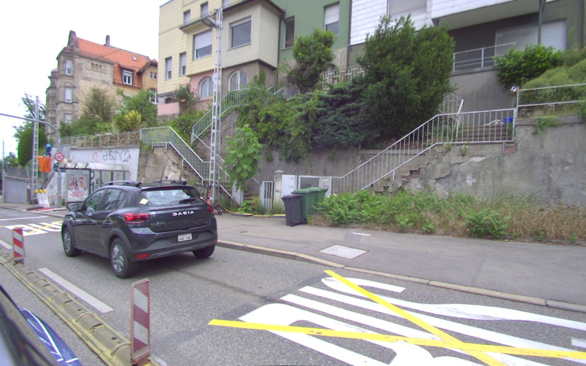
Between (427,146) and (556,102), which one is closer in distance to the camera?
(556,102)

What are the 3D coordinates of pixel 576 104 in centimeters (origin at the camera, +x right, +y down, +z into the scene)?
(828, -218, 875)

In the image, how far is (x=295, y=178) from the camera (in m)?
11.7

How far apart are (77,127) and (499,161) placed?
141 feet

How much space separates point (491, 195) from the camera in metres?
7.91

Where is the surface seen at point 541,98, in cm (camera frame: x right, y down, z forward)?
(764, -244, 920)

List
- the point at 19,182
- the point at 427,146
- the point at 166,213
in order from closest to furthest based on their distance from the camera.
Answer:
1. the point at 166,213
2. the point at 427,146
3. the point at 19,182

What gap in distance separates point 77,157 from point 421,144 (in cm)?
2371

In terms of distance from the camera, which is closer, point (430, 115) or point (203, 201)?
point (203, 201)

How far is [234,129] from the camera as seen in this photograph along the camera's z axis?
52.1 ft

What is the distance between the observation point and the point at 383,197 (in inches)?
348

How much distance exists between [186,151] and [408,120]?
34.4 ft

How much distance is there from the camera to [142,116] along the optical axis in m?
24.7

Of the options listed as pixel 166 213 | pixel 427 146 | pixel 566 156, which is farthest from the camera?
pixel 427 146

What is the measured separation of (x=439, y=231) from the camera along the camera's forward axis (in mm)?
7257

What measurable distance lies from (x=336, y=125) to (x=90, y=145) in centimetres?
2073

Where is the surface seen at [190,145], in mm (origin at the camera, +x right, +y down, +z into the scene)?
(-5591, -2036, 17374)

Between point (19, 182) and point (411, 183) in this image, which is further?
point (19, 182)

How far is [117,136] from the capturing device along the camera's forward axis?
68.0 ft

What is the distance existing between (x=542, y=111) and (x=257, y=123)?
11153 mm

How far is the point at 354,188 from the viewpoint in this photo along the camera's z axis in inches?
473

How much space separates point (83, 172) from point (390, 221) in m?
20.4

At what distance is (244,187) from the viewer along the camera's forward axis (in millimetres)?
12902
